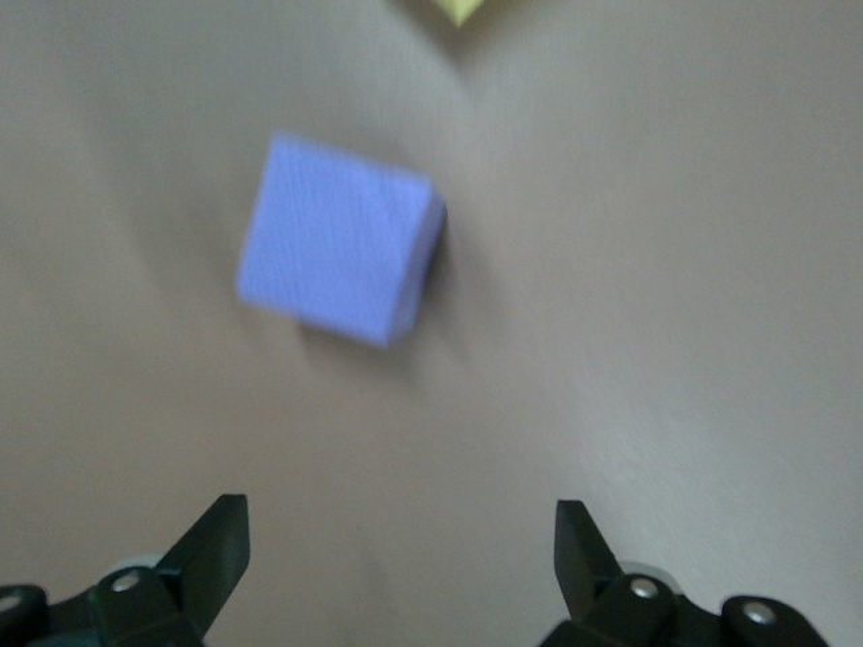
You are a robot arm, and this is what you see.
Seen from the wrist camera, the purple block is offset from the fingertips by 22 mm to the left.
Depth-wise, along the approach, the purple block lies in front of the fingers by 29 mm.
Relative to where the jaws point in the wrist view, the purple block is 97 mm up.
